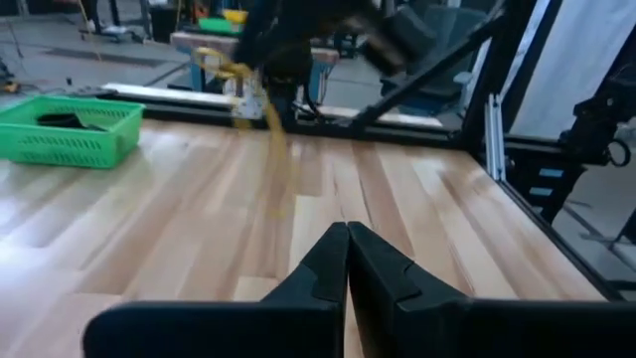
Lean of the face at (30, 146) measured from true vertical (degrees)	8
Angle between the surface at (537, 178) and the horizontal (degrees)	83
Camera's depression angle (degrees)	30
